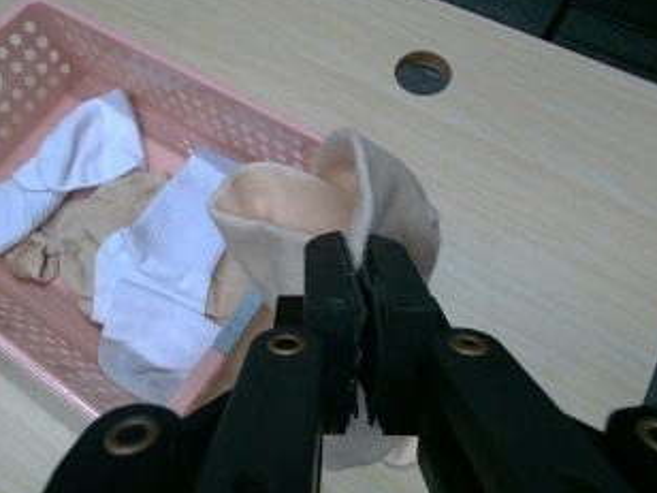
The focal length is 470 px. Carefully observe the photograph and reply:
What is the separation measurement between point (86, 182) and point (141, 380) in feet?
0.541

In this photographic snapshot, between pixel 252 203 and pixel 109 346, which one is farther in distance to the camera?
pixel 109 346

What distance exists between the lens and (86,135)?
1.235 ft

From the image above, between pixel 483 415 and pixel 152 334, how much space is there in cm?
30.4

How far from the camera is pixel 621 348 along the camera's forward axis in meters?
0.327

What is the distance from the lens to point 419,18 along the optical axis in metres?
0.430

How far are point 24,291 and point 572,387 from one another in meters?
0.406

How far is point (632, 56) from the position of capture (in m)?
1.166

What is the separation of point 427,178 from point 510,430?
33.4 centimetres

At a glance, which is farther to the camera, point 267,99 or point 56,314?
point 267,99

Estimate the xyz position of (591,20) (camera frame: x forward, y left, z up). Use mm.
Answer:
(1206, -676, 582)

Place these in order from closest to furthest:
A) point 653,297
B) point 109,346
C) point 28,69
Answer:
point 109,346, point 653,297, point 28,69

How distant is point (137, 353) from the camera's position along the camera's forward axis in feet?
1.051

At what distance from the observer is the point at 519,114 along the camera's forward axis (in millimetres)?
393

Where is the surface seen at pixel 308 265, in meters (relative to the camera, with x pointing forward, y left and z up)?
(0.094, 0.004, -0.004)

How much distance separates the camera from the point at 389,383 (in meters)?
0.079

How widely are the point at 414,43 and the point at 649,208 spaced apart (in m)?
0.235

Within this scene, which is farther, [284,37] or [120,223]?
[284,37]

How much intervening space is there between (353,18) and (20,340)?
0.377m

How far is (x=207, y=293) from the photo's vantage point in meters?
0.333

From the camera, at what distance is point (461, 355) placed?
7.0cm

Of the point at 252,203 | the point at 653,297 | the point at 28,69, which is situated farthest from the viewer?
the point at 28,69

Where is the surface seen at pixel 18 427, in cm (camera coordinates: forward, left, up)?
(31.7, 21.9, -12.8)
